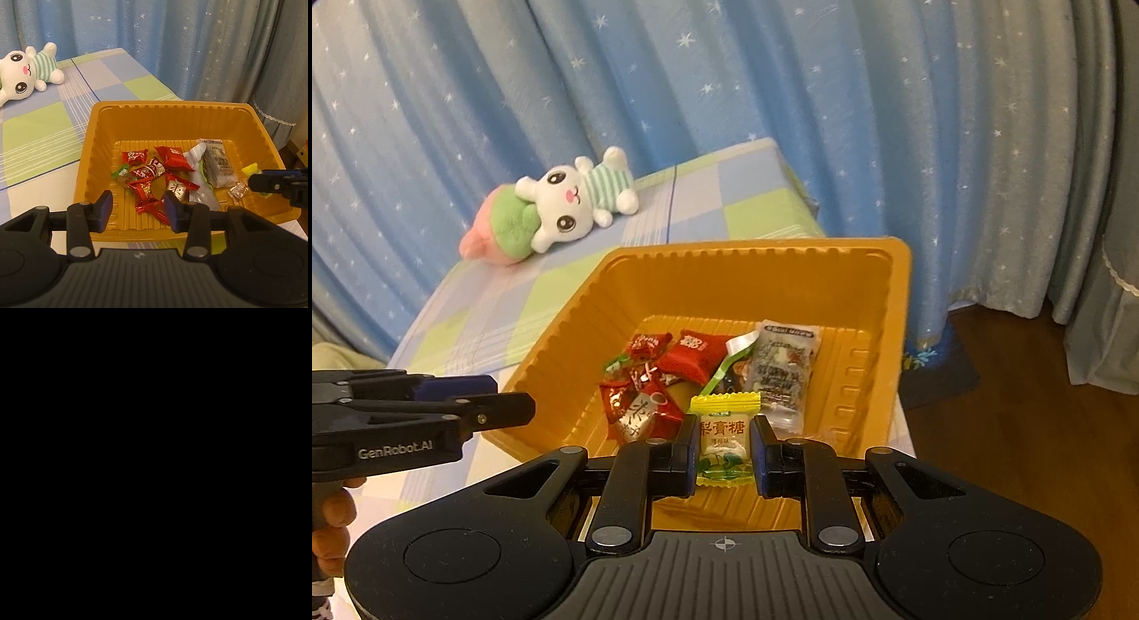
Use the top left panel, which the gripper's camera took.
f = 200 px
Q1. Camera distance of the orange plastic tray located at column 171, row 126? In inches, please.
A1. Around 13.0 inches.

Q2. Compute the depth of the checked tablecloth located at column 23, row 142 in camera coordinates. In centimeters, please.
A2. Around 31.6 centimeters.

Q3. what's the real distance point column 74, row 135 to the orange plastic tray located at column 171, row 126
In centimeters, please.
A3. Around 17.1 centimeters.

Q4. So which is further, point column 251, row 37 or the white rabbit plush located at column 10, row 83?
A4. Point column 251, row 37.

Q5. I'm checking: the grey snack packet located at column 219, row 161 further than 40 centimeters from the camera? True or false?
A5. False.

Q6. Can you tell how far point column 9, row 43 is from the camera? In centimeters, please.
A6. Around 41.3 centimeters.

